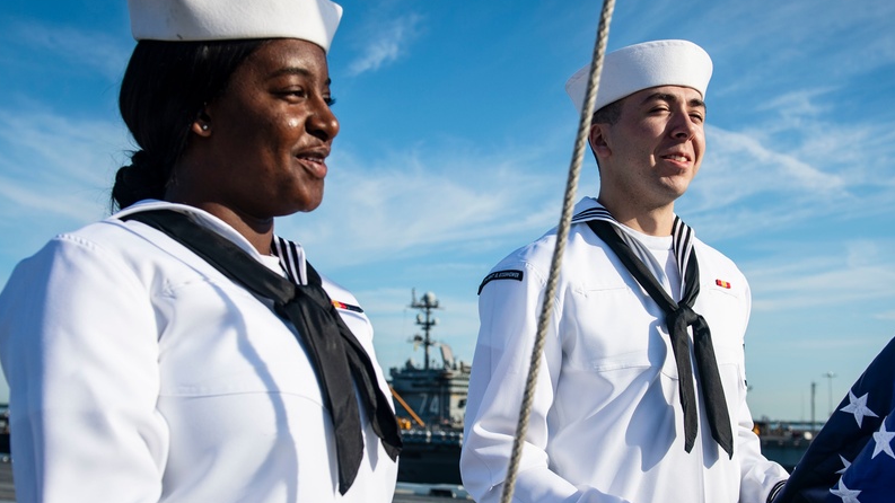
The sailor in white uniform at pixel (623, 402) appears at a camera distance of 200.2 cm.
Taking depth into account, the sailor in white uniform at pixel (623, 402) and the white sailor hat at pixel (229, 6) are 88.0 cm apart.
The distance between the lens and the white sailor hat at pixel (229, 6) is 155.0 cm.
